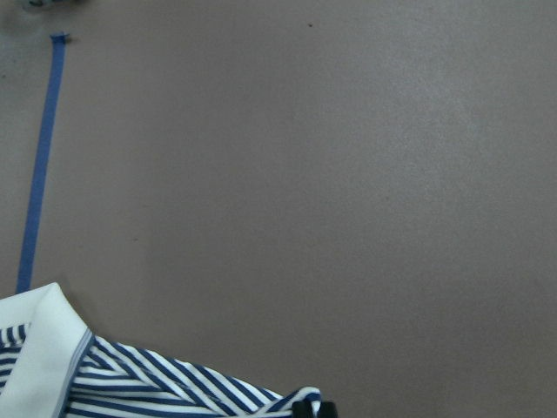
Distance of pixel (x=368, y=353) from the lens (cm)? A rough figure will do. Format: JSON -> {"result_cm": 21}
If I'm looking through this camera, how far away is pixel (x=164, y=217) (cm)? A rough figure will do. Format: JSON -> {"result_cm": 24}
How far away does pixel (x=55, y=364) sit from the point where this was shot (cm)? A rough figure will do. Format: JSON -> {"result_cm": 23}
Which has more distance from the camera: pixel (x=428, y=296) or pixel (x=211, y=72)? Format: JSON -> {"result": "pixel (x=211, y=72)"}
Check if pixel (x=299, y=151) is closer to camera than pixel (x=465, y=381). Format: JSON -> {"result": false}
